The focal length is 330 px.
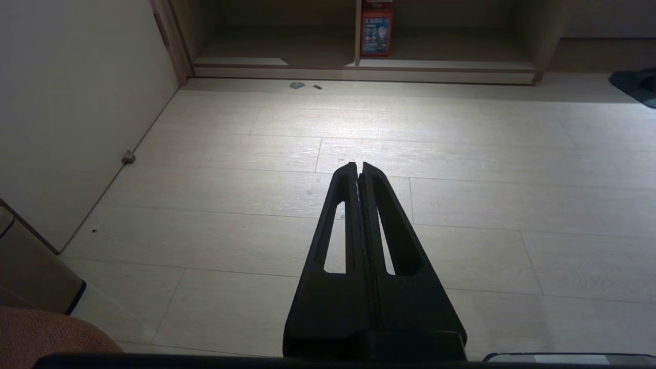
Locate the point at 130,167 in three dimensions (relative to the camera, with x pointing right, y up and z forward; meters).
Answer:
(-0.712, 0.071, 1.175)

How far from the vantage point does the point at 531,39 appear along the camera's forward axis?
1.506 meters

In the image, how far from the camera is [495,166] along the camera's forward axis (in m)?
1.122

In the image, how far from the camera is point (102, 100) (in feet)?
3.549

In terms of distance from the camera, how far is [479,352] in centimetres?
71.4

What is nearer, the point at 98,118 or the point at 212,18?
the point at 98,118

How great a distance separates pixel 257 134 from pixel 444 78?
2.879 feet

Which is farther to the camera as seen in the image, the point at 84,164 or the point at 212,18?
the point at 212,18

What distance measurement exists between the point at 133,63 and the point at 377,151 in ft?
3.143

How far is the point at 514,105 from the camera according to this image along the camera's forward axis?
138.3 cm

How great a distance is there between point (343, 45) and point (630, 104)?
1.253 m

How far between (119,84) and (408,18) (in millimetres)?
1431

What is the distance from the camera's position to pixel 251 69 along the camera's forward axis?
61.39 inches

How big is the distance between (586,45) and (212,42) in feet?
6.364

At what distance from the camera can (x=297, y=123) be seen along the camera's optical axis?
1329mm

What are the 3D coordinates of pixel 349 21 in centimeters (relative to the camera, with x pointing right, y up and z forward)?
(9.9, 90.2, 181.3)

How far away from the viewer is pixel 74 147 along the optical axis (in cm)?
98.3

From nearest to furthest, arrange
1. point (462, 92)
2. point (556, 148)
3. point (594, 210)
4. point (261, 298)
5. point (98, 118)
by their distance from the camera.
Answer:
1. point (261, 298)
2. point (594, 210)
3. point (98, 118)
4. point (556, 148)
5. point (462, 92)

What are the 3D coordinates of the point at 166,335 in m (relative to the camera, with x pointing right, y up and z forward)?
(-0.385, -0.347, 0.774)

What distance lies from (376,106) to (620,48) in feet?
4.510

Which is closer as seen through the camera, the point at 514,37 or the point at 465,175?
the point at 465,175

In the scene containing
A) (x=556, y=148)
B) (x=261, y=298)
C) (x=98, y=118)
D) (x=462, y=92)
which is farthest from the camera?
(x=462, y=92)

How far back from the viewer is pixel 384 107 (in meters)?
1.394
